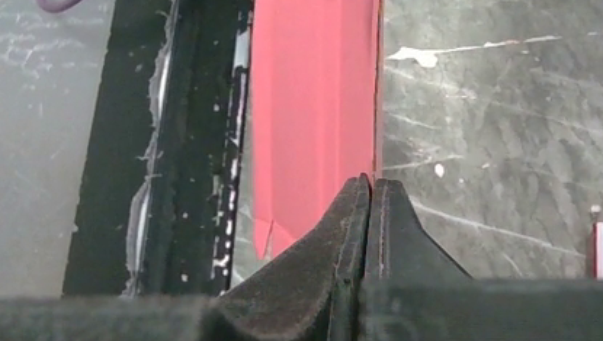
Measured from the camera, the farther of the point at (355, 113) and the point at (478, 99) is the point at (478, 99).
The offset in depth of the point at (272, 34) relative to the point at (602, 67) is -12.8 cm.
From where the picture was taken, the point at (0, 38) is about 55.2 cm away.
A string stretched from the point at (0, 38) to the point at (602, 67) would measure 47.1 cm.
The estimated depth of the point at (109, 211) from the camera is 45.4 cm.
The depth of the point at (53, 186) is 48.0 cm.
